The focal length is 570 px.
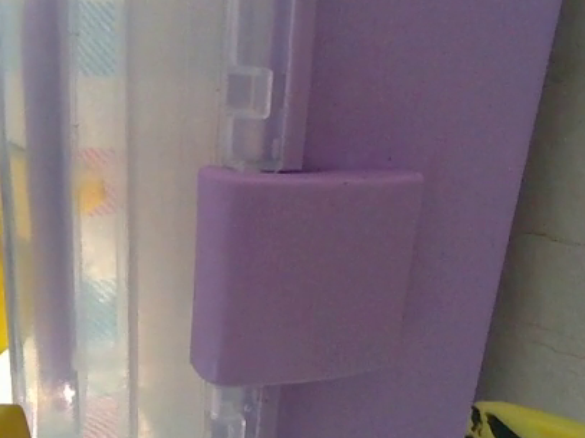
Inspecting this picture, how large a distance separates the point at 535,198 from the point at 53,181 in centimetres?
13.4

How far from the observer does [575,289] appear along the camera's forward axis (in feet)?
0.529

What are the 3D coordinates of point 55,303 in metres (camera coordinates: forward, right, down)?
(0.105, -0.046, 0.016)

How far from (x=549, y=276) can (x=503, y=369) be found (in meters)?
0.036

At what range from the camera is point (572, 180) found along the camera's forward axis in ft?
0.526

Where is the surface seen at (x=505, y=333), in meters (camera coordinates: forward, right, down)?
(0.183, 0.066, 0.036)

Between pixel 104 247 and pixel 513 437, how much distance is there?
74 millimetres

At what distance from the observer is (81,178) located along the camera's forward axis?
0.326 feet

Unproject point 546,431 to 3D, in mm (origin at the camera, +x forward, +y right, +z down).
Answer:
(81, 35, 29)

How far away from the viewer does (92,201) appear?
0.101m

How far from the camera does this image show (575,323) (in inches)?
6.37

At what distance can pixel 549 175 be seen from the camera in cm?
16.6

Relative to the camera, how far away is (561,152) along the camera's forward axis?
16.3 cm

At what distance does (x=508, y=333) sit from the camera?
7.19 inches

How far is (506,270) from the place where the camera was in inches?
7.16
